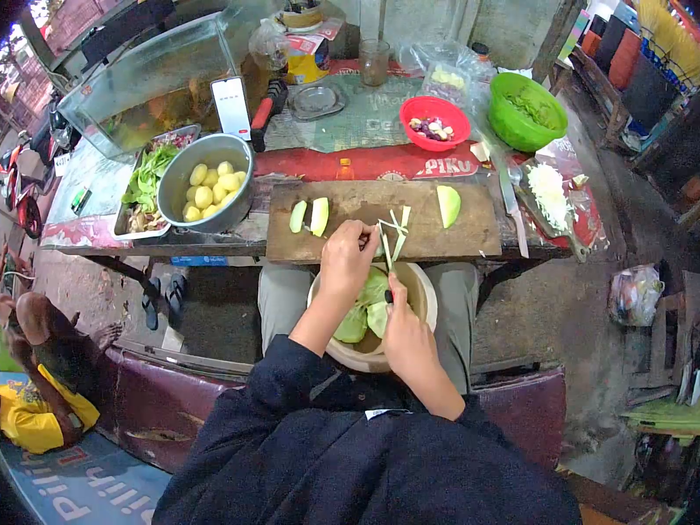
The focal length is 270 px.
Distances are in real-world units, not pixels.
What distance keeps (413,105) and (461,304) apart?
46.4cm

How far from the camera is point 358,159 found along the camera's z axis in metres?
0.535

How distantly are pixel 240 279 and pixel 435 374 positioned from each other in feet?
3.339

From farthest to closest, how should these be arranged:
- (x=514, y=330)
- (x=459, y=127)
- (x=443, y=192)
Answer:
1. (x=514, y=330)
2. (x=459, y=127)
3. (x=443, y=192)

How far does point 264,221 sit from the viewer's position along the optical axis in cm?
49.9

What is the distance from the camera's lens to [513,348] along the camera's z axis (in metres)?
1.010

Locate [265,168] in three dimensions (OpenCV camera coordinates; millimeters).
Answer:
(-180, -198, 528)

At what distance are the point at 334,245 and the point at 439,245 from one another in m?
0.183

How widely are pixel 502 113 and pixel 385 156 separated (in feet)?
0.967

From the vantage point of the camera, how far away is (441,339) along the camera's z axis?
44.9 centimetres

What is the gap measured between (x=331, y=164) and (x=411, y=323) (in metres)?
0.353

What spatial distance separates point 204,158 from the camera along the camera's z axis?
18.12 inches

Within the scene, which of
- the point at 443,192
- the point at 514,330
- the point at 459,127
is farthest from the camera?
the point at 514,330

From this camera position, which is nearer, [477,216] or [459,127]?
[477,216]

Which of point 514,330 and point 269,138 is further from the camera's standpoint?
point 514,330

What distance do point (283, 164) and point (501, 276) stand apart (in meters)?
0.904

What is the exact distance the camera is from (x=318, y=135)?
21.45 inches

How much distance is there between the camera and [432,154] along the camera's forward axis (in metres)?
0.546

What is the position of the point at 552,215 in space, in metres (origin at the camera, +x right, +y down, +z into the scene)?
(0.445, -0.101, 0.463)

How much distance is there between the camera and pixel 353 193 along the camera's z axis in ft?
1.538

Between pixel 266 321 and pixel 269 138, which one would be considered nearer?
pixel 266 321

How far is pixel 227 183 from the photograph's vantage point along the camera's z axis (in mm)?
448

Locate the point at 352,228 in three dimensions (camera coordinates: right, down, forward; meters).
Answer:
(0.003, -0.049, 0.392)
